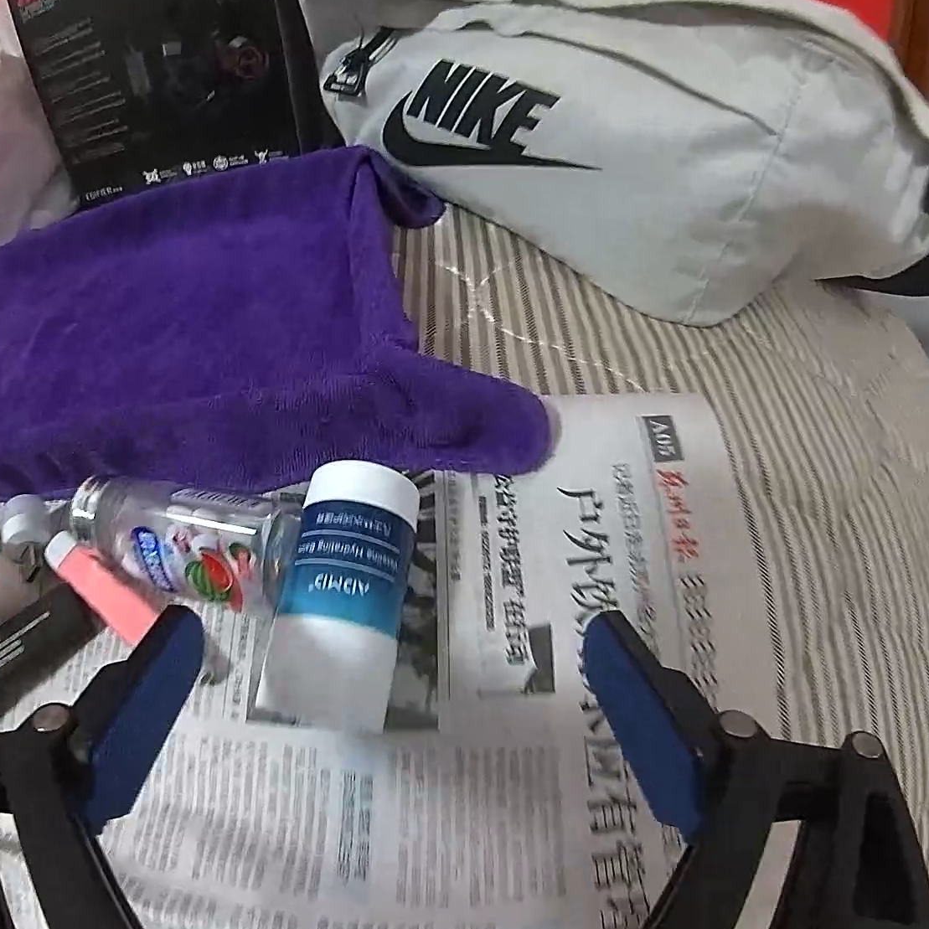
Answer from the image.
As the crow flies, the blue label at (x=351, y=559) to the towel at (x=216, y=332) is 15.2 cm.
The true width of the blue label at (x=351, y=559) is 3.2 cm.
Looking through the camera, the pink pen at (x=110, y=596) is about 15.6 cm away.
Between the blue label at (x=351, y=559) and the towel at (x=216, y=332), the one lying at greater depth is the towel.
